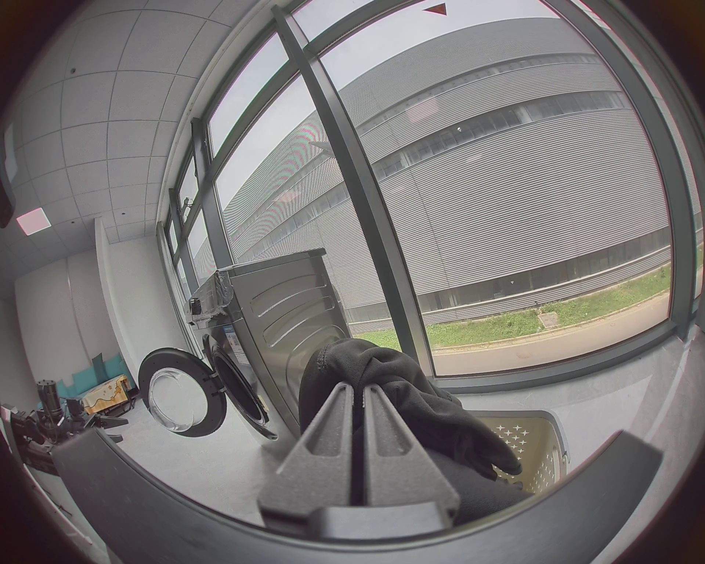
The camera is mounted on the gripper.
Find the distance between the spot at (241, 127) and the camera. No need to be exact.
=> 1115mm
Tell me how far into the scene the spot at (259, 437) sits, measured from the camera. No need to be exact.
=> 680mm
How far away from the viewer does the spot at (304, 234) sit? No need to be exact.
=> 1075mm
If I'm looking through this camera, how far away is the spot at (183, 344)? No need to be exact.
=> 2918mm
Which is the closer of the two, the spot at (242, 309) or the spot at (485, 135)?
=> the spot at (242, 309)
Report the point-to-point distance between the spot at (304, 234) and the spot at (505, 243). No need to be exact.
=> 989mm
What's the camera depth reading for the spot at (505, 243)? No need to be exact.
=> 590mm
